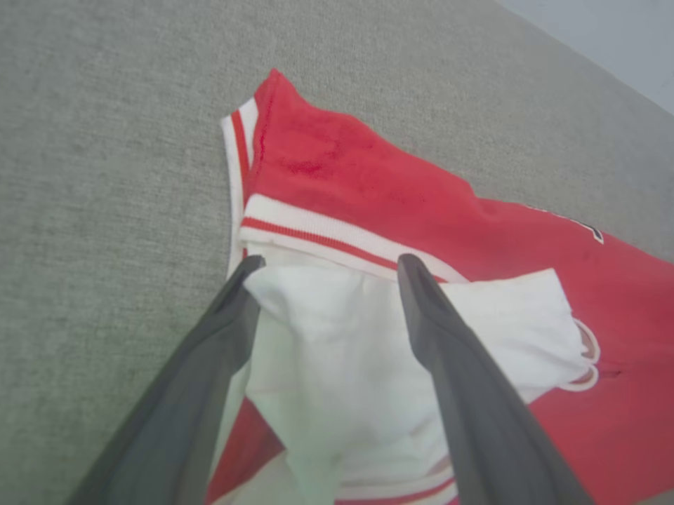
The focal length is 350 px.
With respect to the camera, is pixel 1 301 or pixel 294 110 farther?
pixel 294 110

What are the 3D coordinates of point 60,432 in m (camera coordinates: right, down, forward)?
(-0.078, 0.051, 0.097)

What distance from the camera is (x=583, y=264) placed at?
0.200 meters

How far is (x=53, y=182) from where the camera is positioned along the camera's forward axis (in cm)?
11.4

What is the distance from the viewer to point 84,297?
108 mm

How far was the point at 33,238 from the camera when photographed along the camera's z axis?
10.7 cm

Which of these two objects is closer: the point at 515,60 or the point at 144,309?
the point at 144,309

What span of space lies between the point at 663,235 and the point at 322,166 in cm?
30.1

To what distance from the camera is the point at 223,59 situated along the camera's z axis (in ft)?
0.517

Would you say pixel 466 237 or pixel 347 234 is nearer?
pixel 347 234

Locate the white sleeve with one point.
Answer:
(346,351)

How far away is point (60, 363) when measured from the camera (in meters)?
0.101

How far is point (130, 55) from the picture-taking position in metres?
0.140

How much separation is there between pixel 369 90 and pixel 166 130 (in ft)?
0.360

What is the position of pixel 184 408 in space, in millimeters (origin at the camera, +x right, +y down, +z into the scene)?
(-28, 28, 63)

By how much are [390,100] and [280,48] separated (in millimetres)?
65

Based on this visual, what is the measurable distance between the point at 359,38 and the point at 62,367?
0.709ft

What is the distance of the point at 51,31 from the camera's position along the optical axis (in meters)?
0.131
